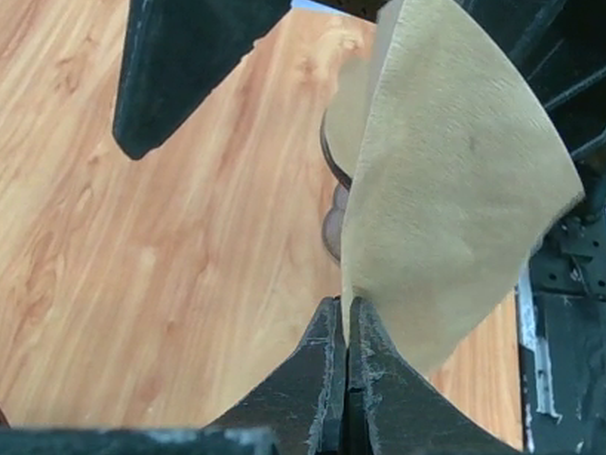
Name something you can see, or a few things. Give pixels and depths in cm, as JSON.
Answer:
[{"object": "filter", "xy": [454, 188], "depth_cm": 12.7}]

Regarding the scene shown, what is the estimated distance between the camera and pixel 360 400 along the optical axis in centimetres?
8.7

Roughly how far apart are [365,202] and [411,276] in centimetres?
2.1

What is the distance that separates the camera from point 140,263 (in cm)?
51.4

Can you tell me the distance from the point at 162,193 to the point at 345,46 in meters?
0.27

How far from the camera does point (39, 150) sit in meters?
0.58

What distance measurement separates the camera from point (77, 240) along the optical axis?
0.52 metres

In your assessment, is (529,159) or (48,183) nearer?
(529,159)

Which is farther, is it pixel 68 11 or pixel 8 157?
pixel 68 11

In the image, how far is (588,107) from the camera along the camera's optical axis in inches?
6.14

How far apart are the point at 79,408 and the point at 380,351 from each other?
1.270 feet

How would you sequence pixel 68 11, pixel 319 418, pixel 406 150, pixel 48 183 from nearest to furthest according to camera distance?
pixel 319 418
pixel 406 150
pixel 48 183
pixel 68 11

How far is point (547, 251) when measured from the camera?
51.8cm

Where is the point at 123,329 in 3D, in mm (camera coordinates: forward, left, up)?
(478, 130, -75)

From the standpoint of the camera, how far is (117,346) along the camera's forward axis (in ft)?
1.54

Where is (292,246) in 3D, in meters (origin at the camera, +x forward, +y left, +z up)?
(0.527, 0.007, -0.016)

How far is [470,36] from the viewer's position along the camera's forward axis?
115 millimetres

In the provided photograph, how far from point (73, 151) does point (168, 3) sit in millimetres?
439
